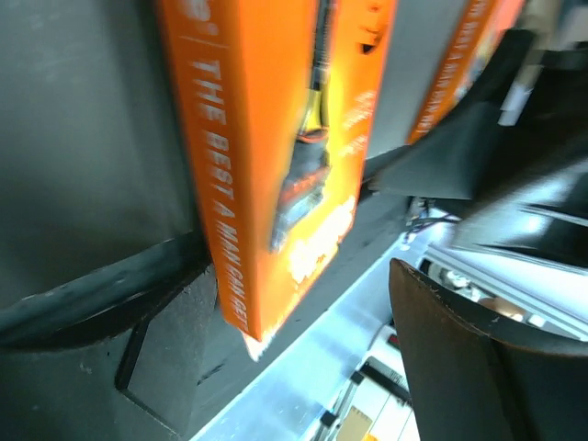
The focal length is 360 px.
[INFO] the razor box at (277, 156) along-axis offset from the gripper tips: 0.9 cm
[INFO] the razor box at (277, 156) horizontal offset from tool tip: 0.8 cm to the left
